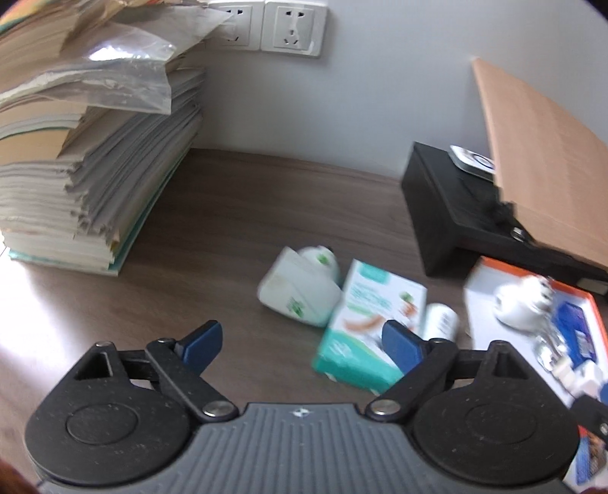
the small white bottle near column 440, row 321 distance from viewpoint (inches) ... 8.4
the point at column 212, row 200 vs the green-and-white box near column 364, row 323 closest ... green-and-white box near column 364, row 323
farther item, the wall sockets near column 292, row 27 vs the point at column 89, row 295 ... wall sockets near column 292, row 27
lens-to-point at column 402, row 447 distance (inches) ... 1.8
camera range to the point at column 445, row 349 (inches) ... 3.5
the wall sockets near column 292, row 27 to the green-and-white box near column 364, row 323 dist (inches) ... 14.6
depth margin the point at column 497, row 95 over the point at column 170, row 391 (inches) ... 7.5
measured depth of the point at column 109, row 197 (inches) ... 7.9
